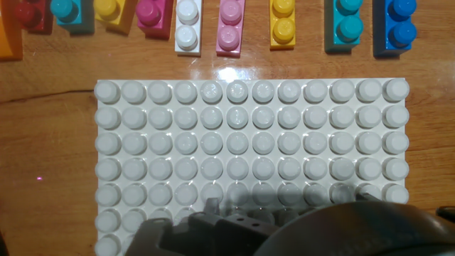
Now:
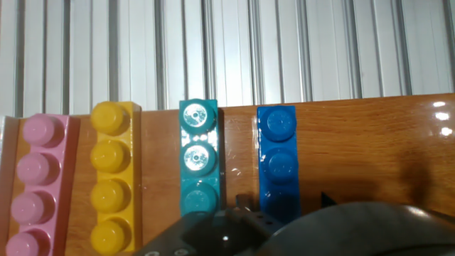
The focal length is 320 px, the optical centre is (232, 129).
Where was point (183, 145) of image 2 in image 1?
out of view
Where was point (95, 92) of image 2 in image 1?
out of view
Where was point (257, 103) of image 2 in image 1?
out of view
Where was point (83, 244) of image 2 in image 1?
[253, 48]
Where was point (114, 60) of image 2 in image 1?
out of view
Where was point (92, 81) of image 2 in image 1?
out of view
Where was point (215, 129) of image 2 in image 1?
out of view
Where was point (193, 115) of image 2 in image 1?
out of view
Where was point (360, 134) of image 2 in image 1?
out of view
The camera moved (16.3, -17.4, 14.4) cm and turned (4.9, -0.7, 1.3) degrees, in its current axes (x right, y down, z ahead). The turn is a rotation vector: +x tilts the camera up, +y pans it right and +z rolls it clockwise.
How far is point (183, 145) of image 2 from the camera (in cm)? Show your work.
Same point in image 1: out of view, so can't triangulate
Depth by eye ≈ 25.4 cm
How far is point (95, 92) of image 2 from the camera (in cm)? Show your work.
Same point in image 1: out of view, so can't triangulate
Depth by eye ≈ 30.4 cm
